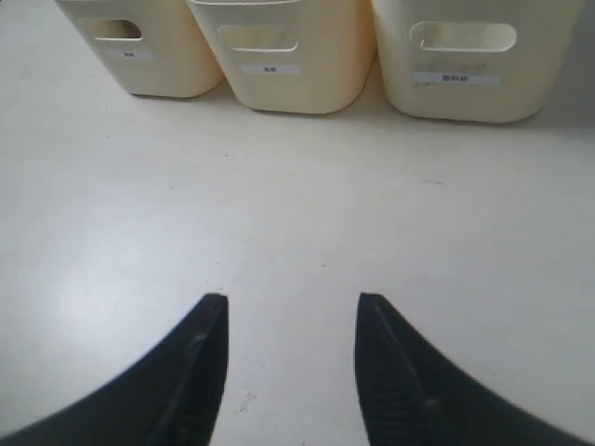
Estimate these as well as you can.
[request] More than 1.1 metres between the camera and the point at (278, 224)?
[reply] No
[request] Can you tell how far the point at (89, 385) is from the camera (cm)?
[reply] It's 37.8 centimetres away.
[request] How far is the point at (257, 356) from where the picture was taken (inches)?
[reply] Roughly 14.2 inches.
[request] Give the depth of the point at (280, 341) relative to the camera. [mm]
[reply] 363 millimetres.
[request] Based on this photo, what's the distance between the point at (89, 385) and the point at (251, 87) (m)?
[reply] About 0.320 metres.
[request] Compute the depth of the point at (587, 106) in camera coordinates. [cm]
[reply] Its depth is about 43.1 centimetres.
